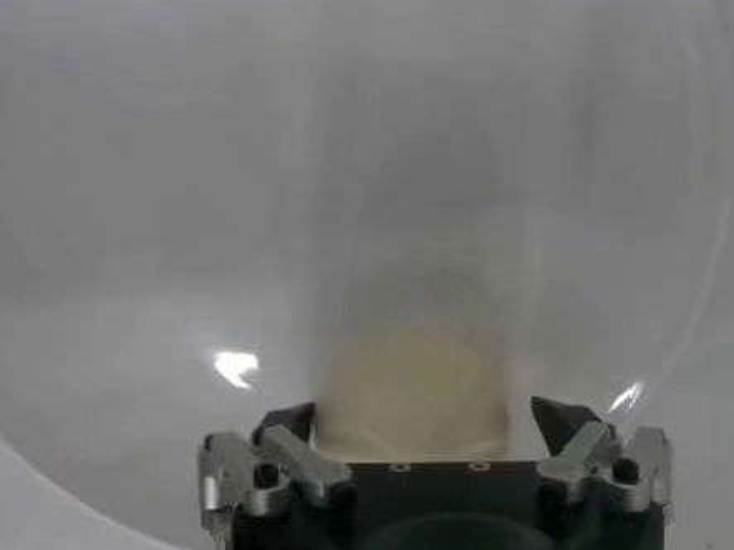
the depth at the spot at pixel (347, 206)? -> 22.2cm
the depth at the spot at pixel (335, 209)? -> 22.2cm
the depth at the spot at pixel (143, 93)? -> 20.8cm
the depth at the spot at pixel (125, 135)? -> 21.0cm
